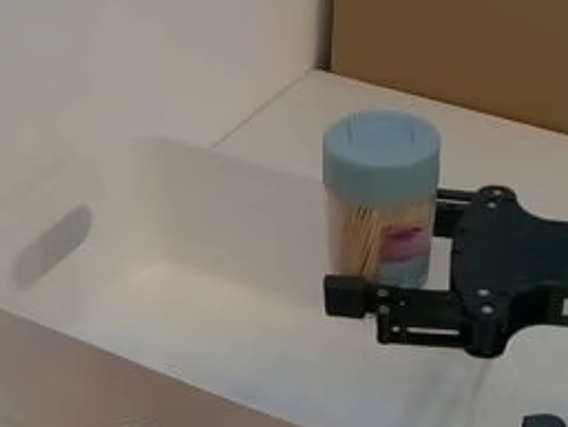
Prompt: How wide is the pale blue lid at (381,151) where the fingers would close on it? Roughly is fine.
Response: ~0.05 m

Prompt: how far away is the pale blue lid at (381,151) from the camera in this shot
Roughly is fine.
Response: ~0.36 m

Prompt: Depth estimate for the white box at (144,295), please. Roughly is fine.
Response: ~0.64 m

